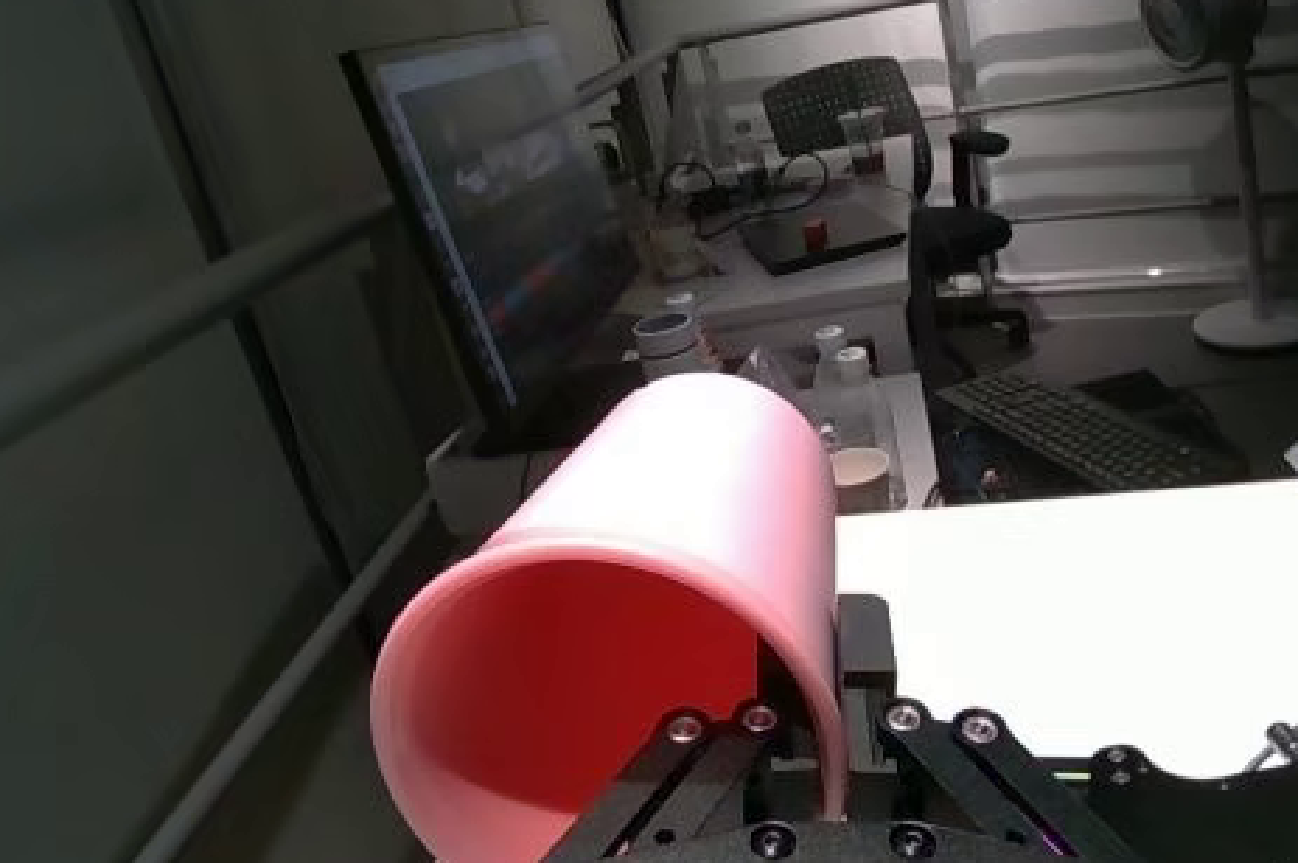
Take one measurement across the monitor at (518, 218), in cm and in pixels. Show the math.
True span: about 36.2 cm
Edges: (449, 41), (574, 359)
Span in pixels = sqrt((574 - 449)^2 + (359 - 41)^2) = 342 px
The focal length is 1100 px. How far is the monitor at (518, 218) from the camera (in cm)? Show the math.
Distance = focal length * true span / span in pixels = 1100 * 36.2 / 342 = 116.4 cm
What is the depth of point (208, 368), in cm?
121.6
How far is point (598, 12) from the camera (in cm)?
320.1
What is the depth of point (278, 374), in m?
1.340
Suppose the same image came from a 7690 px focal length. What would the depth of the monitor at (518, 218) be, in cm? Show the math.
Distance = focal length * true span / span in pixels = 7690 * 36.2 / 342 = 814.0 cm
